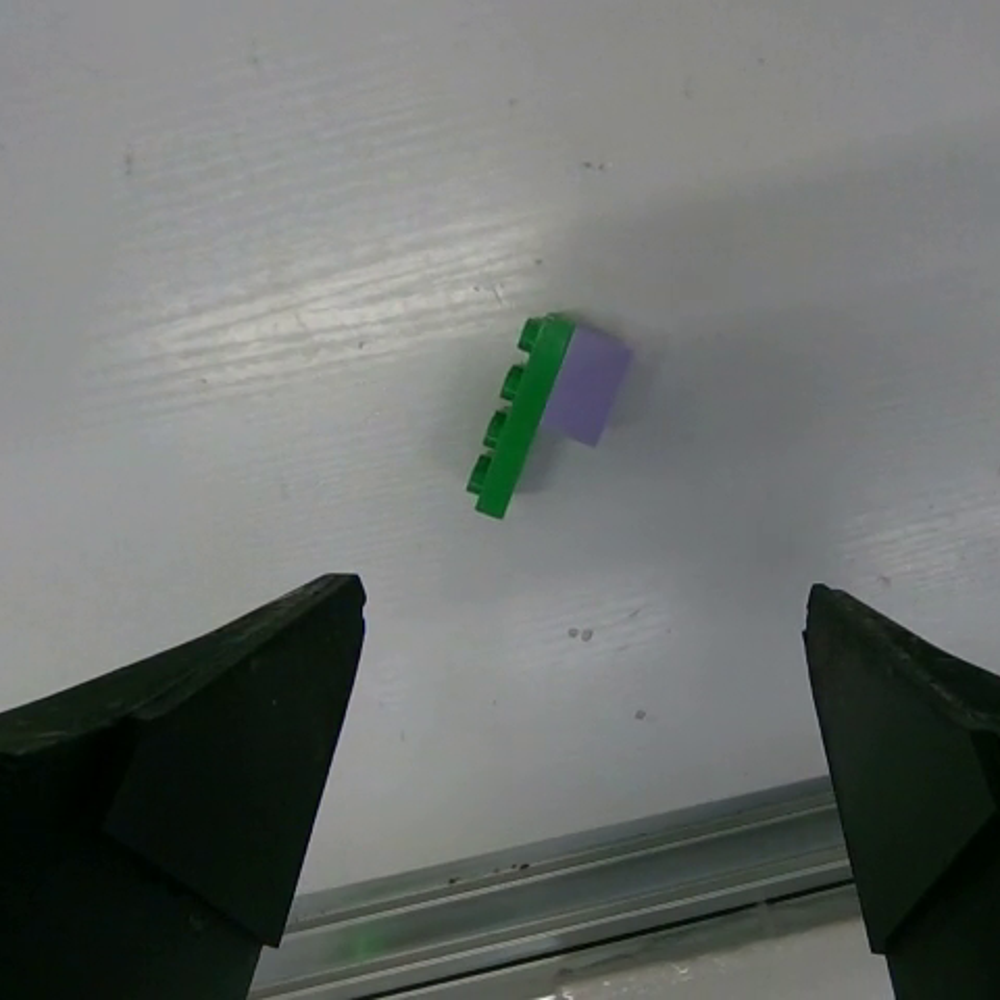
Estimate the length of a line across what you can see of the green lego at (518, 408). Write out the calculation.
Physical size ≈ 6.4 cm
Endpoints: (480, 512), (554, 315)
Size in the image = sqrt((554 - 480)^2 + (512 - 315)^2) = 210 px
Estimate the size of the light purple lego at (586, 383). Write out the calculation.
Physical size ≈ 3.2 cm
Endpoints: (567, 434), (606, 335)
Size in the image = sqrt((606 - 567)^2 + (434 - 335)^2) = 106 px
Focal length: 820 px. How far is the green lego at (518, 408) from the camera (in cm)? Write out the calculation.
Depth = focal length * physical size / size in the image = 820 * 6.4 / 210 = 25.0 cm
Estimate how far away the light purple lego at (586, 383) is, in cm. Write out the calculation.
Depth = focal length * physical size / size in the image = 820 * 3.2 / 106 = 24.8 cm
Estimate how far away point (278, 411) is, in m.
0.273
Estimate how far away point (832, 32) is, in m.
0.252
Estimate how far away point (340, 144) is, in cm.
25.3
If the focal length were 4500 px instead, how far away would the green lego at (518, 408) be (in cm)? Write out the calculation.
Depth = focal length * physical size / size in the image = 4500 * 6.4 / 210 = 137.1 cm
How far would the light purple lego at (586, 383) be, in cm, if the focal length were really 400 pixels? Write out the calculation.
Depth = focal length * physical size / size in the image = 400 * 3.2 / 106 = 12.1 cm
